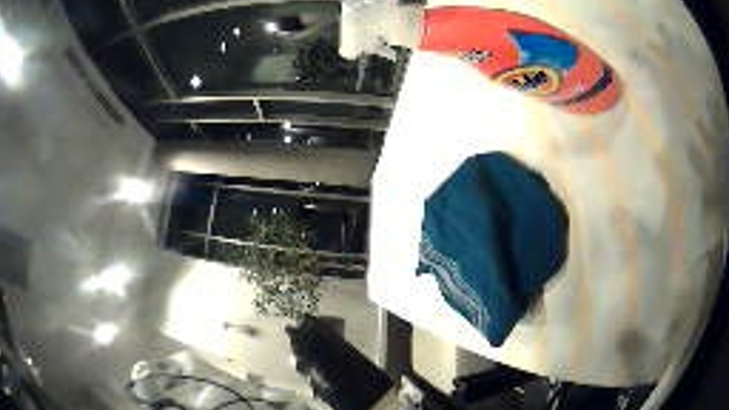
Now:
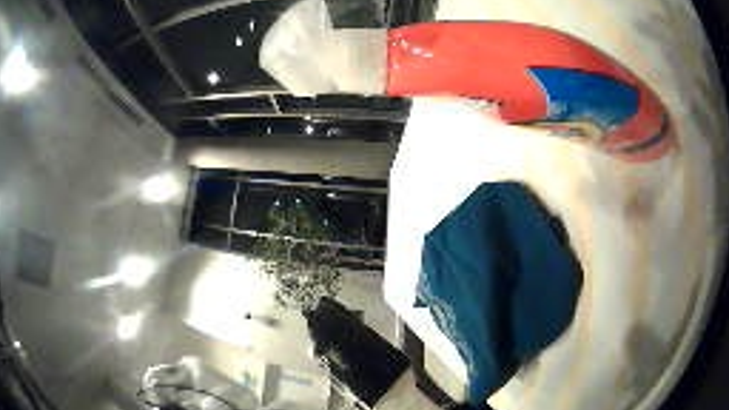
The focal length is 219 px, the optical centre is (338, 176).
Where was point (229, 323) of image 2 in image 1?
[207, 332]
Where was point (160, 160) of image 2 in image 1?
[140, 163]
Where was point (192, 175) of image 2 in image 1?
[170, 179]
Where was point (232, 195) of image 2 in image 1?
[210, 201]
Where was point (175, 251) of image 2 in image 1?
[153, 257]
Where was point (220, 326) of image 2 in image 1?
[198, 335]
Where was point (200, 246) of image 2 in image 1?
[178, 253]
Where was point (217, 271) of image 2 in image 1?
[195, 279]
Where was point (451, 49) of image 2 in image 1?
[462, 20]
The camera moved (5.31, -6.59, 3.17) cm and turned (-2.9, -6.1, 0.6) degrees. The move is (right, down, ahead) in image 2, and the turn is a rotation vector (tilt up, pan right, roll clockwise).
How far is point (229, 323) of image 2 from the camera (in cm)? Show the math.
Match in image 1: (207, 332)
Lens distortion: too large to triangulate
Depth by eye ≈ 299.8 cm
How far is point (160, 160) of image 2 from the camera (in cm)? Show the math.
Match in image 1: (140, 163)
Lens distortion: too large to triangulate
Depth by eye ≈ 301.4 cm
